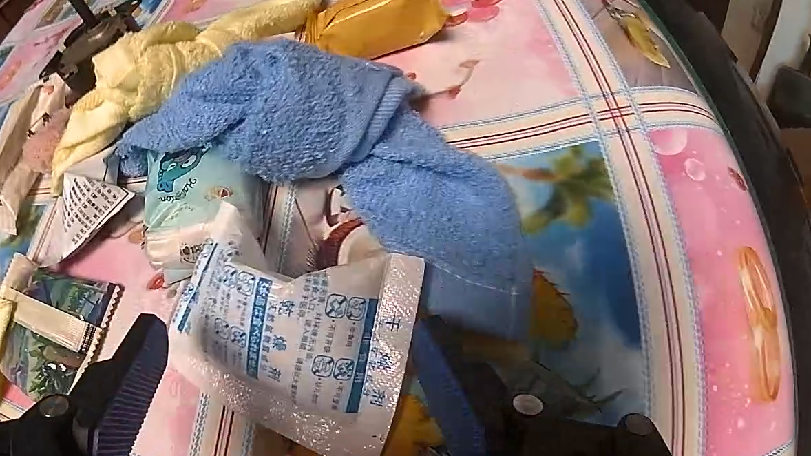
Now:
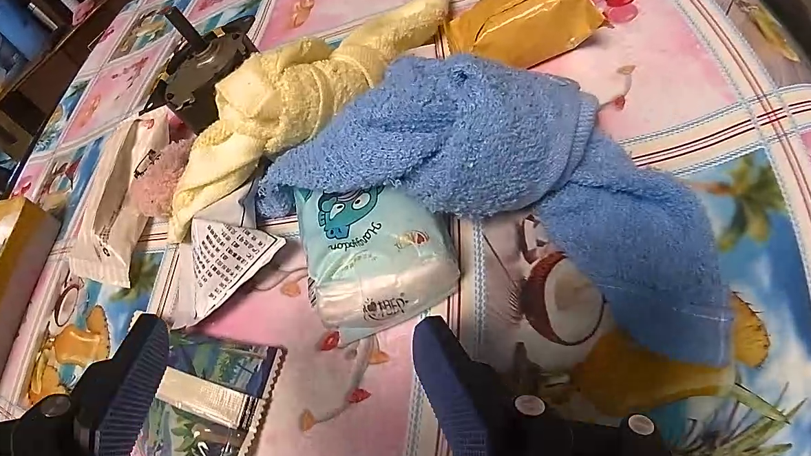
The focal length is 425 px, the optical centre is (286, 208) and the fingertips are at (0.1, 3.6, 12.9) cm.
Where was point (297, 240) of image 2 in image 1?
[143, 195]
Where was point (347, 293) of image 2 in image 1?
[168, 237]
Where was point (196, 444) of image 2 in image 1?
[46, 365]
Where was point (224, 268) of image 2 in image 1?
[84, 216]
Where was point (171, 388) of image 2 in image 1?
[31, 315]
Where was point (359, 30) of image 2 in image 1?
[227, 16]
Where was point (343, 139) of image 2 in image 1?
[173, 107]
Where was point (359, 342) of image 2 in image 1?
[179, 283]
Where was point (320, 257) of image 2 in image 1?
[152, 208]
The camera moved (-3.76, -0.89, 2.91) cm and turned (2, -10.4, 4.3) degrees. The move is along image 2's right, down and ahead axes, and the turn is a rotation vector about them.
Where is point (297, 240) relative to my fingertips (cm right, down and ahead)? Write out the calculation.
Same point in image 1: (143, 195)
Lens distortion: small
Without the rotation = (143, 195) rotated by (-2, 10.4, -4.3) degrees = (225, 218)
Parallax in x = 225 − 297 = -72 px
Pixels from centre = 225 − 286 = -61 px
Depth = (focal length × move right − pixels from centre × move ahead) / parallax = (425 × (-3.76) − (-61) × 2.91) / (-72) = (-1598 − (-177.51)) / (-72) = -1420.49 / (-72) = 19.7 cm
Right of the camera = (x − centre x) × depth / focal length = (297 − 286) × 19.7 / 425 = 0.5 cm
Down from the camera = (y − centre y) × depth / focal length = (240 − 208) × 19.7 / 425 = 1.5 cm
From the fingertips = (right, down, depth) − fingertips = (0.5, 1.5, 19.7) − (0.1, 3.6, 12.9) = (0.4, -2.1, 6.8) cm
If I closed now, would that point be between the fingertips? no
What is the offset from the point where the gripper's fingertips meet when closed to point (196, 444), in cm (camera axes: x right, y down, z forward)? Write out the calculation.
Same point in image 1: (46, 365)
Lens distortion: large, but it has little effect on this depth
Without the rotation = (46, 365) rotated by (-2, 10.4, -4.3) degrees = (148, 383)
Parallax in y = 383 − 444 = -61 px
Pixels from centre = 383 − 208 = 175 px
Depth = (focal length × move down − pixels from centre × move ahead) / parallax = (425 × (-0.89) − 175 × 2.91) / (-61) = (-378.25 − 509.25) / (-61) = -887.5 / (-61) = 14.5 cm
Right of the camera ≈ -3.5 cm
Down from the camera ≈ 9.2 cm
From the fingertips = (right, down, depth) − fingertips = (-3.5, 9.2, 14.5) − (0.1, 3.6, 12.9) = (-3.6, 5.6, 1.6) cm
If I closed now, would that point be between the fingertips? no
